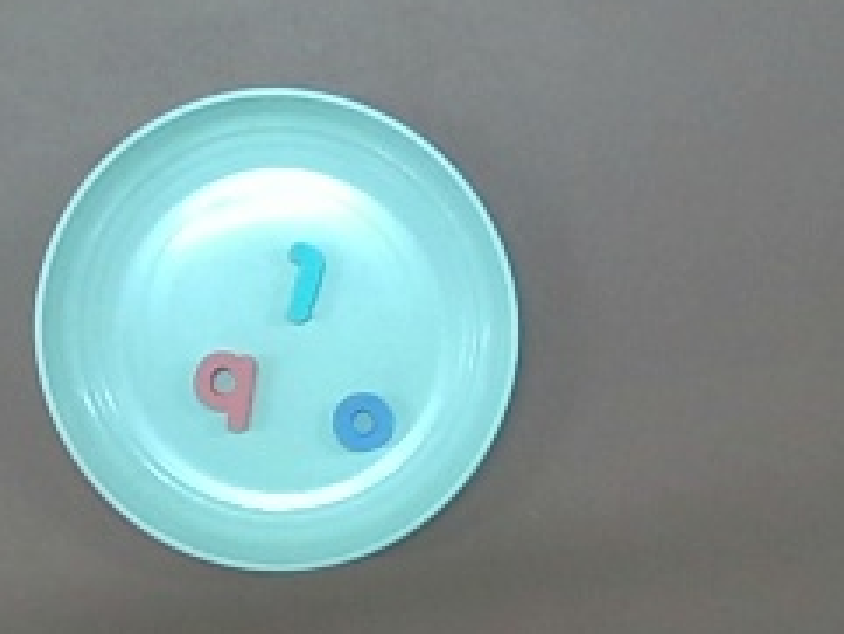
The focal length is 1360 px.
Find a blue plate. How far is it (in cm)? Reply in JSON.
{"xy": [274, 324], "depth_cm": 57.4}
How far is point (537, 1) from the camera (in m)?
0.565
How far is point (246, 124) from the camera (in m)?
0.555
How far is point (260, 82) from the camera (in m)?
0.567
